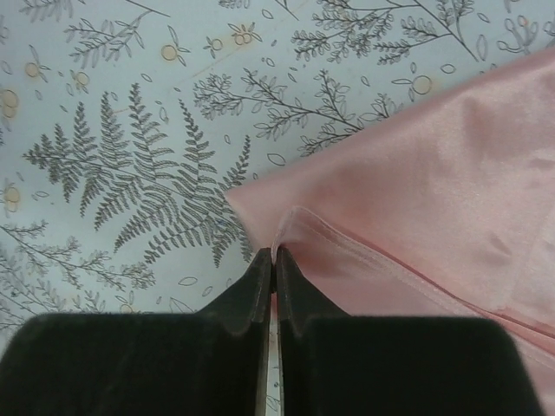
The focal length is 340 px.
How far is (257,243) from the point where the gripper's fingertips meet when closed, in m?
0.043

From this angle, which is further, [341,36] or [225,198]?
[225,198]

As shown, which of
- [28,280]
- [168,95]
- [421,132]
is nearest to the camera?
[421,132]

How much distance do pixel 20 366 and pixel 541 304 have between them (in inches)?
8.57

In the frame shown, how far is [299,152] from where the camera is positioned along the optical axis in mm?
183

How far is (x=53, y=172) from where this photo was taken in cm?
21.0

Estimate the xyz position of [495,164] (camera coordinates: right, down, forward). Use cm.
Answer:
(10.6, -2.3, 16.4)

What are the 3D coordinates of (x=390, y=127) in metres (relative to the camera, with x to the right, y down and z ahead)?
(0.056, -0.042, 0.169)

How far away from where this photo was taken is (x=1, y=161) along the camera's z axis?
0.706 ft

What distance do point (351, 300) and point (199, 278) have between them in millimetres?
90

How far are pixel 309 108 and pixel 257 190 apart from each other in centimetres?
5.1

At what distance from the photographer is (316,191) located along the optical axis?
17.7 cm

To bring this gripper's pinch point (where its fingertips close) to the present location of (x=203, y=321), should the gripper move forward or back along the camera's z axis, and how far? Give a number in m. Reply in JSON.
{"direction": "back", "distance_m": 0.115}

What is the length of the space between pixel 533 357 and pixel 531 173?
98 mm

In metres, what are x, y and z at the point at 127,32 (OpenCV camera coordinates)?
(-0.084, -0.100, 0.188)

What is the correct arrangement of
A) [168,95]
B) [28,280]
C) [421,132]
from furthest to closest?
[28,280] → [168,95] → [421,132]

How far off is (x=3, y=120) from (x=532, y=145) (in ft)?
0.975

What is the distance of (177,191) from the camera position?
199mm

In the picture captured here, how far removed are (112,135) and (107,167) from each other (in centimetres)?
1.9

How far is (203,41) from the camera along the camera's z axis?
0.182m

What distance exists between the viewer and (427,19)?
0.163 m

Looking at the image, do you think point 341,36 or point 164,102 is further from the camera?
point 164,102

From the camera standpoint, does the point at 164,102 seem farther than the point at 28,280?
No

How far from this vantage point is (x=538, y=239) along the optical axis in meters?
0.168

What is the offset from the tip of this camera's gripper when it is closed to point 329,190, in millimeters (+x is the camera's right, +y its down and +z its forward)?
(28, -30, 27)

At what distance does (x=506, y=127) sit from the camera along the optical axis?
159mm

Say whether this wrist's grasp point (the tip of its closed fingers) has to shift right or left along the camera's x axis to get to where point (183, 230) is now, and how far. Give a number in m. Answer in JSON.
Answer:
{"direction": "left", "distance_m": 0.055}
